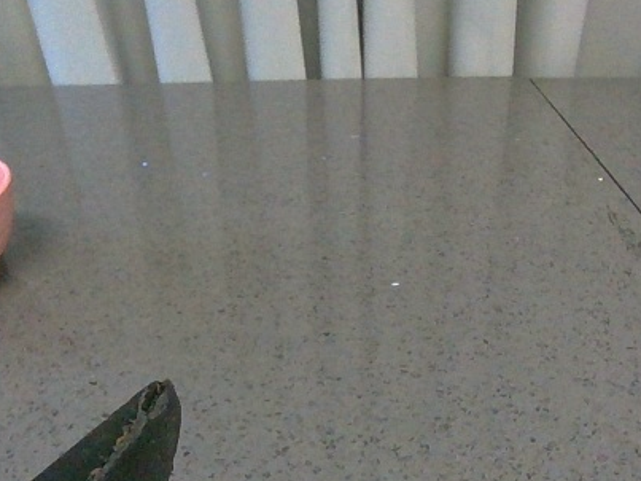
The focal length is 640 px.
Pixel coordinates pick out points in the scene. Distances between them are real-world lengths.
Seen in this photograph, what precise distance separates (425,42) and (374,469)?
59.3 cm

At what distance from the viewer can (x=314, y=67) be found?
2.481 feet

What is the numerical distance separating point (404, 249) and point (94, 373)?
0.614 ft

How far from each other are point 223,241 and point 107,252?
0.232 ft

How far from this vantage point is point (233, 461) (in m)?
0.248

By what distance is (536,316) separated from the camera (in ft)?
1.047

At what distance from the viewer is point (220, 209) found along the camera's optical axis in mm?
445

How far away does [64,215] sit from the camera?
44.8cm

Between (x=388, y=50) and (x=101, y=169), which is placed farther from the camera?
(x=388, y=50)

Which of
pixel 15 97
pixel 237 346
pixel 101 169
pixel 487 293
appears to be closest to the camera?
pixel 237 346

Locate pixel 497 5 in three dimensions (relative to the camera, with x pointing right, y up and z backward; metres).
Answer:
(0.193, 0.257, -0.683)

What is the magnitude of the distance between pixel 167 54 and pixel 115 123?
0.155 meters

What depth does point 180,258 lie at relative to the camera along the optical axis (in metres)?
0.387

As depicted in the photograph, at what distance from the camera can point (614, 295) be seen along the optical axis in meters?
0.331

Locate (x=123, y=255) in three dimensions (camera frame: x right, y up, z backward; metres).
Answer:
(-0.119, -0.009, -0.394)

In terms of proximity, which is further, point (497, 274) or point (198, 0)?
point (198, 0)

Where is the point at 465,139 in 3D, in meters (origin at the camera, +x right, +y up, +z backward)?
(0.126, 0.088, -0.546)

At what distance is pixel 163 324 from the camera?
0.331 meters

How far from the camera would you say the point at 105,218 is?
1.443 ft

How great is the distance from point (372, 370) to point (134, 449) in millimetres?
214

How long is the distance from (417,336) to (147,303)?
0.480 ft

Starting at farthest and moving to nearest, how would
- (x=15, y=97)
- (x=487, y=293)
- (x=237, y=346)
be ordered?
(x=15, y=97)
(x=487, y=293)
(x=237, y=346)

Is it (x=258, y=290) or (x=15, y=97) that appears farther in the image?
(x=15, y=97)
